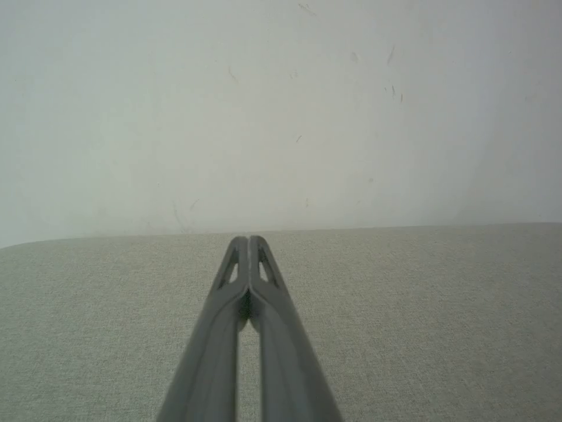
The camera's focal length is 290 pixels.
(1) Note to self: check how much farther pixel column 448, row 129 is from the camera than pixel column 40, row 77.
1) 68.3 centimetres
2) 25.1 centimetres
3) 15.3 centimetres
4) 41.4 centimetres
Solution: 3) 15.3 centimetres
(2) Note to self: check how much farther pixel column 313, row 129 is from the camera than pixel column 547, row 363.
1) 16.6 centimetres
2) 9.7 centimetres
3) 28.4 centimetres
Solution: 3) 28.4 centimetres
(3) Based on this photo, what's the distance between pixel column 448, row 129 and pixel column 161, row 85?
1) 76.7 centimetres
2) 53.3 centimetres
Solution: 2) 53.3 centimetres
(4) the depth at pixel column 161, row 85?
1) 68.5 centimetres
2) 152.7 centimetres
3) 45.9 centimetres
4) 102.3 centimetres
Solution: 3) 45.9 centimetres
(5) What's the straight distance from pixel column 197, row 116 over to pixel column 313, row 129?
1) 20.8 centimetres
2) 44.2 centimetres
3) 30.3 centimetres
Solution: 1) 20.8 centimetres
